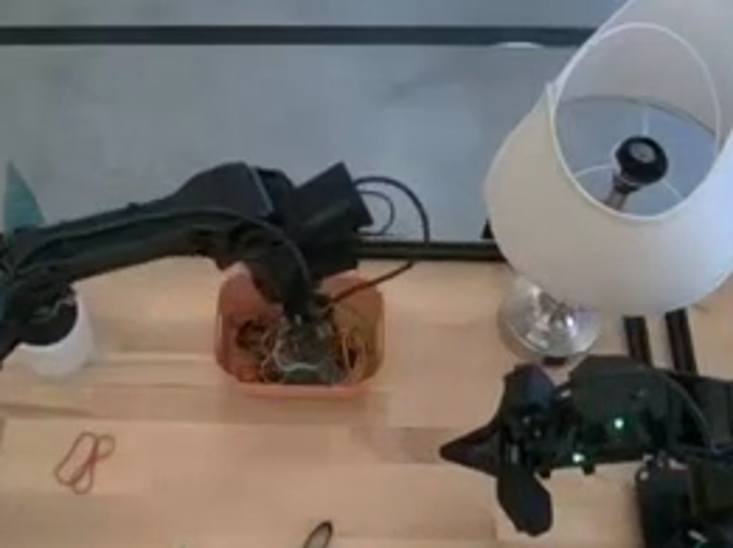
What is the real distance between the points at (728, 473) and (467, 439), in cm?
26.9
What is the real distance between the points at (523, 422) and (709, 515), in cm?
26.8
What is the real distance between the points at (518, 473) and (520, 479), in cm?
0.6
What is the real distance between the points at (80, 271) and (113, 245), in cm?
3.6
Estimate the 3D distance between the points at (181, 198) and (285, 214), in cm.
9.7
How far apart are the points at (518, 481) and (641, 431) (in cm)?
11.3
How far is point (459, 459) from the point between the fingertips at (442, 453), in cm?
2.1
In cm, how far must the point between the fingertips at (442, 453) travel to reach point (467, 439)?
3.2
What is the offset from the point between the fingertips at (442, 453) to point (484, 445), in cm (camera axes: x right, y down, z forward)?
3.4, -1.1, -3.8
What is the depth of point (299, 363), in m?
0.916
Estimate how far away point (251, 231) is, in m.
0.764
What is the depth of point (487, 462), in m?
0.882
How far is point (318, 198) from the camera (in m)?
0.812
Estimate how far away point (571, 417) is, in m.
0.830
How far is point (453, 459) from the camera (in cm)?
90.1
